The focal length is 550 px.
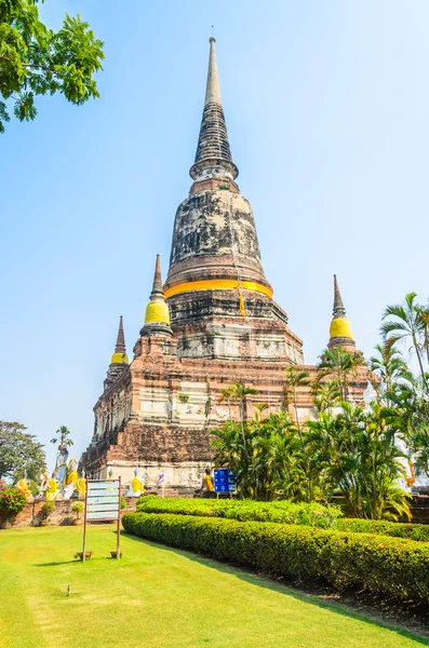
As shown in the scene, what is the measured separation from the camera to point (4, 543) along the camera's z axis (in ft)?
51.1

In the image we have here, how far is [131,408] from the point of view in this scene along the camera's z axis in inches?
1152

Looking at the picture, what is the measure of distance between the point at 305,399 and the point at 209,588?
23822 millimetres

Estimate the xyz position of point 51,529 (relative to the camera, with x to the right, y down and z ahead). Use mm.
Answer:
(-5770, 7280, 19594)

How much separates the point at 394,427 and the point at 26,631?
475 inches

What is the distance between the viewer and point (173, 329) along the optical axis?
34.9m

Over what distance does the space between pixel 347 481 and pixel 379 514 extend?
1.30 m

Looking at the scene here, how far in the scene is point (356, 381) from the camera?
32500 millimetres

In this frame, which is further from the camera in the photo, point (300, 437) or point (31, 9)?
point (300, 437)

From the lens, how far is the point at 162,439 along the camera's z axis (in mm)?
28047

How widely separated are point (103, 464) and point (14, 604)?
20277mm

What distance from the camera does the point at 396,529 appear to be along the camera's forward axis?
1243 centimetres

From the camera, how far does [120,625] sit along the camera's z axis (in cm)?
689

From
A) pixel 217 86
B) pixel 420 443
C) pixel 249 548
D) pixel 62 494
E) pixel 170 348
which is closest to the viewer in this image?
pixel 249 548

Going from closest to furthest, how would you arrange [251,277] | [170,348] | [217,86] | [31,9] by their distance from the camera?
[31,9]
[170,348]
[251,277]
[217,86]

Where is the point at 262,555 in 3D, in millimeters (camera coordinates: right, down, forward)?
(892, 4347, 10391)

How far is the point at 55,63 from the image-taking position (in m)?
7.10

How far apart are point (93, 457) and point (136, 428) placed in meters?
7.06

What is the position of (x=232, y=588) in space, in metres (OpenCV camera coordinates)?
(0.30, 4.29, 8.99)

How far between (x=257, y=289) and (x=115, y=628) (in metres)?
31.8

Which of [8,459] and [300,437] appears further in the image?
[8,459]

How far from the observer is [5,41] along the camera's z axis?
248 inches
